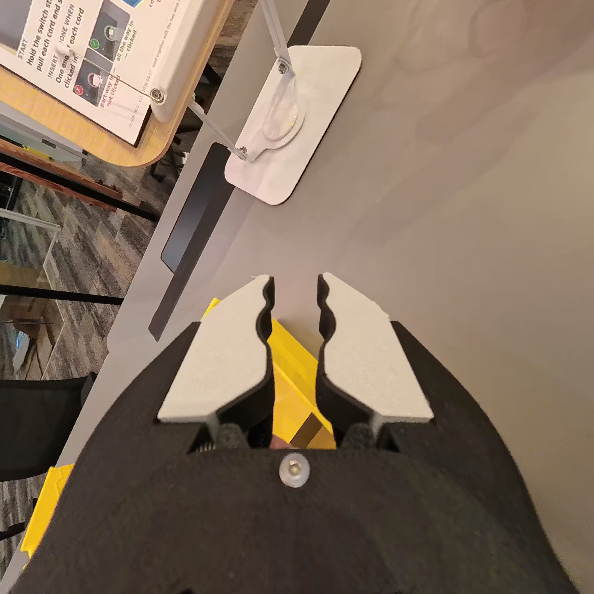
I want to know how far the spot at pixel 33,353 is from the camera. -> It's 119.1 inches away.
Between the spot at pixel 513,116 and the spot at pixel 79,267, which is further from where the shot was taken? -> The spot at pixel 79,267, I'd say.
When you look at this picture and think about how far things are from the camera, which would you say is nearer, the grey bench at 450,225 or the spot at pixel 404,496? -> The spot at pixel 404,496, it seems.
How far off is the spot at pixel 14,43 from whoever took this picture? -> About 8.5 inches.
Quick one: depth of the spot at pixel 481,97? -> Maybe 9.6 inches.
Depth to the spot at pixel 152,242, please. -> 21.5 inches from the camera.
